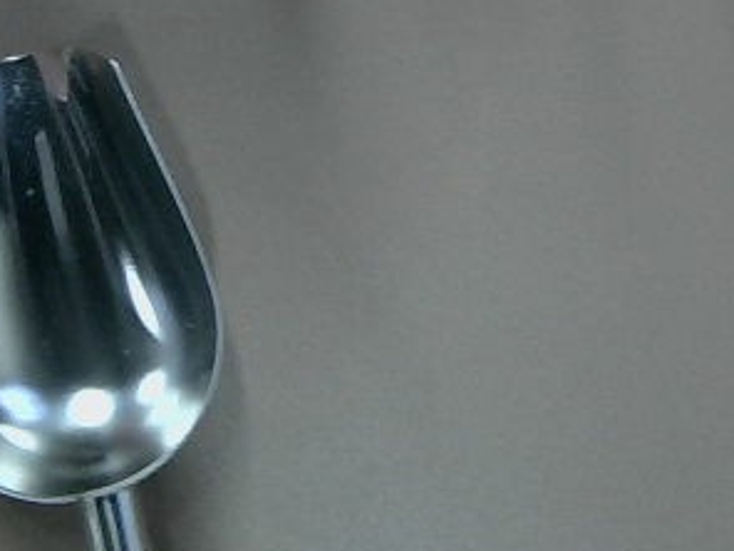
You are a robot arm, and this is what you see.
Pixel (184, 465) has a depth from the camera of 16.0 inches.
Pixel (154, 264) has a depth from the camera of 15.0 inches.
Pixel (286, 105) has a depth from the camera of 15.6 inches.
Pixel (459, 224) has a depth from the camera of 15.9 inches.
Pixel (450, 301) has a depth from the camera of 16.0 inches.
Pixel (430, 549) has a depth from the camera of 16.3 inches.
